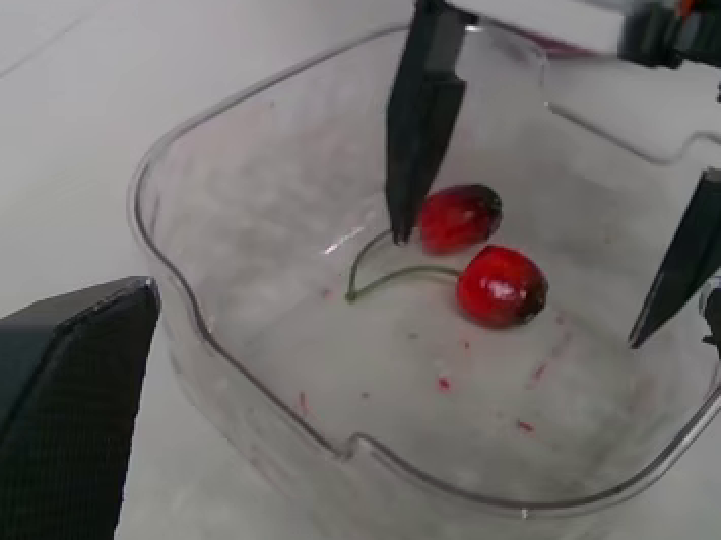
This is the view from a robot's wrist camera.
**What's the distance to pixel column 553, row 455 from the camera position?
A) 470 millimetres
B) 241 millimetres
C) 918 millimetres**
B) 241 millimetres

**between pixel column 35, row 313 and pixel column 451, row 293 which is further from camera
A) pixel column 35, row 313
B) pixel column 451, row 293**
B) pixel column 451, row 293

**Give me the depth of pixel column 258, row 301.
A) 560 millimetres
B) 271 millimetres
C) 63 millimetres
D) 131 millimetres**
B) 271 millimetres

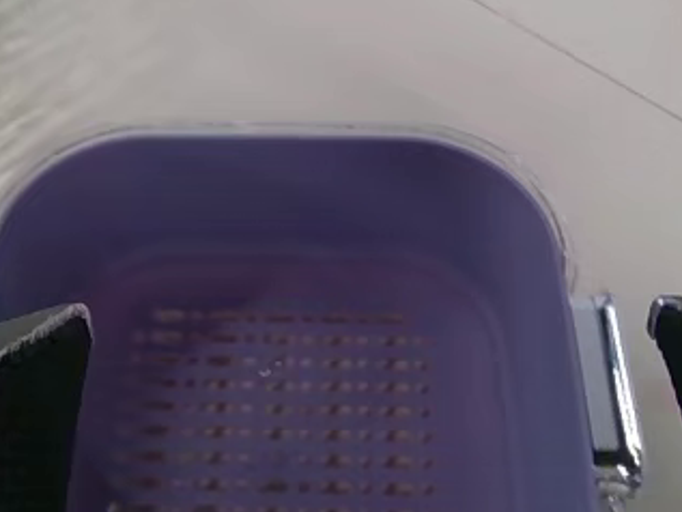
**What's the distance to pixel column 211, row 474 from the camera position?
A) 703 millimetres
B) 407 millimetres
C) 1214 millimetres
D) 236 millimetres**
D) 236 millimetres

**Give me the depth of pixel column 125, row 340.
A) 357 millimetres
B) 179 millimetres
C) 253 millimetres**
C) 253 millimetres

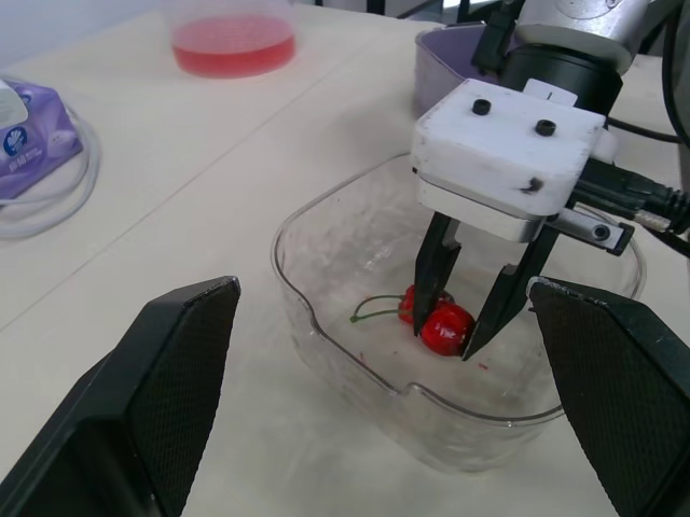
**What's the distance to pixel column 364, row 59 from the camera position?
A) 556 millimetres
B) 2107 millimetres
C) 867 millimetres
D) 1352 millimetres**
A) 556 millimetres

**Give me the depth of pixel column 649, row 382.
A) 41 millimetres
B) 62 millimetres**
B) 62 millimetres

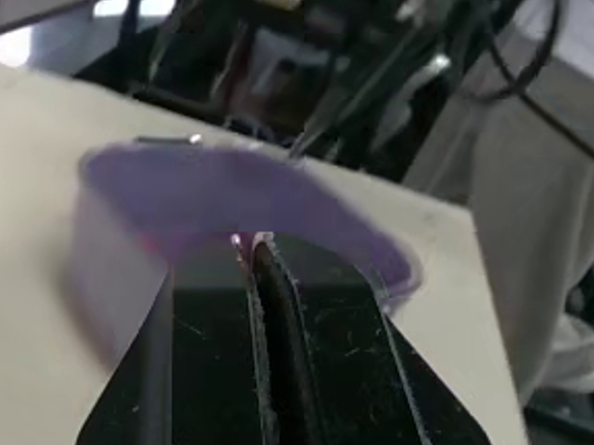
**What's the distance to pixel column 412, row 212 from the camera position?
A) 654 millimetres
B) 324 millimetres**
A) 654 millimetres

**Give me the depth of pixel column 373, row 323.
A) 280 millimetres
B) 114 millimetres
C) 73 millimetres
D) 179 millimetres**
C) 73 millimetres

